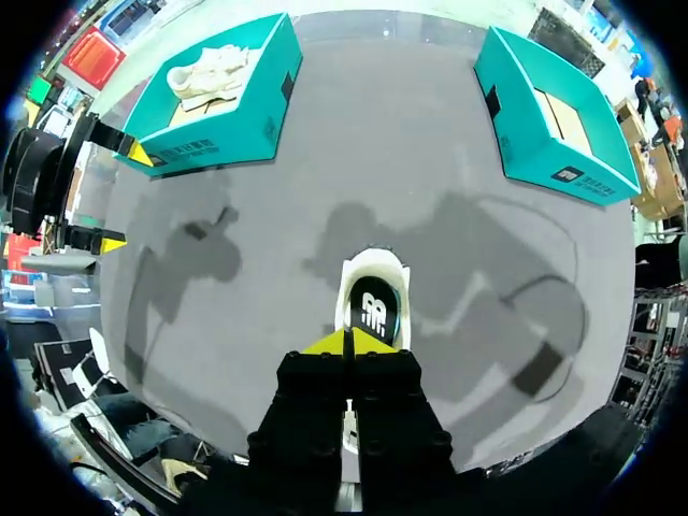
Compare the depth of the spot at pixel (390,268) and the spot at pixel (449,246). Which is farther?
spot at pixel (449,246)
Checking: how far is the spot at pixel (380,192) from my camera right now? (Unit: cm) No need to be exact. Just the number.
33
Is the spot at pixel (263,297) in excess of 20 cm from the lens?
yes
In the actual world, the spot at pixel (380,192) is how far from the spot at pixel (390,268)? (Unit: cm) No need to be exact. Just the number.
15
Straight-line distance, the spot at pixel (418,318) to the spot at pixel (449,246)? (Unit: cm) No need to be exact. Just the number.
11
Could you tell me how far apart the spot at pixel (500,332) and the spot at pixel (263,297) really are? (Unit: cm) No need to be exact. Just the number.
38
